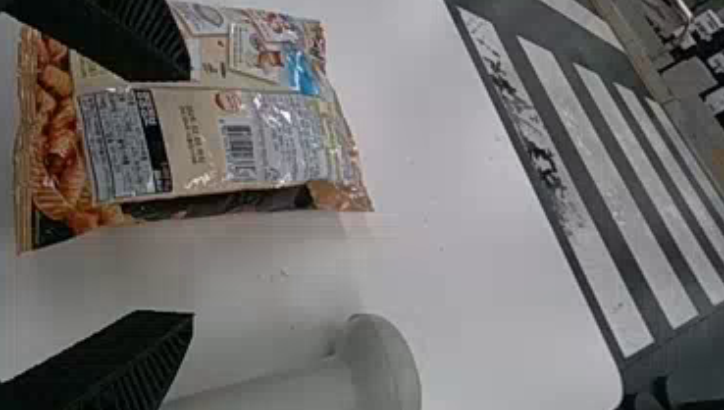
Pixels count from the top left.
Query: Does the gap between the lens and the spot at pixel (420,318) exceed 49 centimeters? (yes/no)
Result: No.
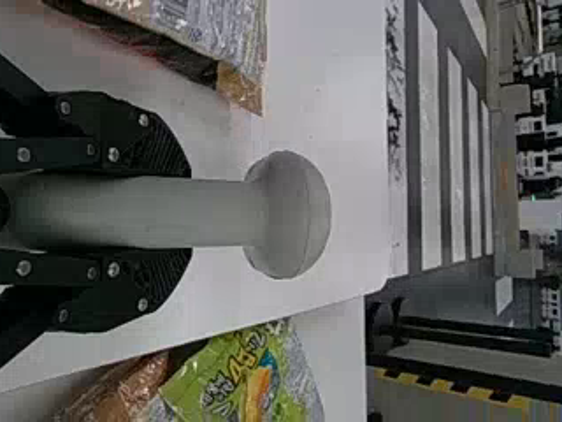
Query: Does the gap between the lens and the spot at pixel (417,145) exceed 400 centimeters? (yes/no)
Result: No.
